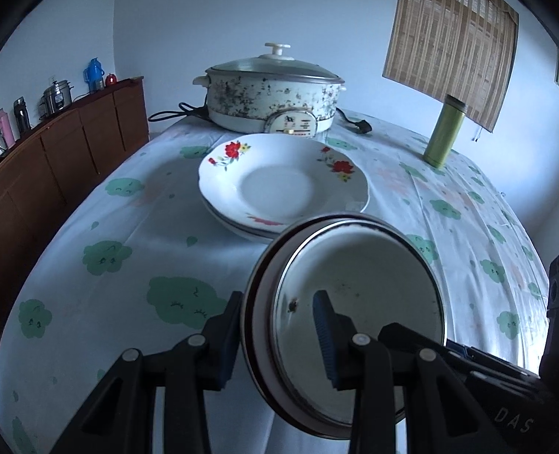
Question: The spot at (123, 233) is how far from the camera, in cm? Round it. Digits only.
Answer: 20

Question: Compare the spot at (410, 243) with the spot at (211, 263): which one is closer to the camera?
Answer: spot at (410, 243)

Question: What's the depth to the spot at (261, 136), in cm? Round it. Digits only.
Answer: 28

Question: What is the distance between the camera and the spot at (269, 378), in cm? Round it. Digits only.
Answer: 7

